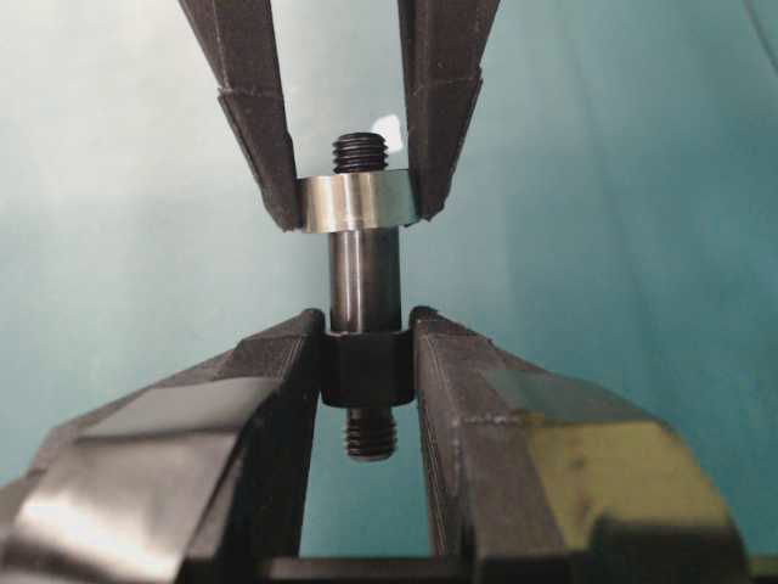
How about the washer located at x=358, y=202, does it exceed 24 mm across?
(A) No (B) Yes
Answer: (A)
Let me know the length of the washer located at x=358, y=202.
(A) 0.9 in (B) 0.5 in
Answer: (A)
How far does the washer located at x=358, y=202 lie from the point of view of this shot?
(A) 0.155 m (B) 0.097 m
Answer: (A)
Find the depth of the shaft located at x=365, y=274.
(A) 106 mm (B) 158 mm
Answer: (B)
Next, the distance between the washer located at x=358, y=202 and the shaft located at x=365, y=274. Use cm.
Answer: 1.4 cm
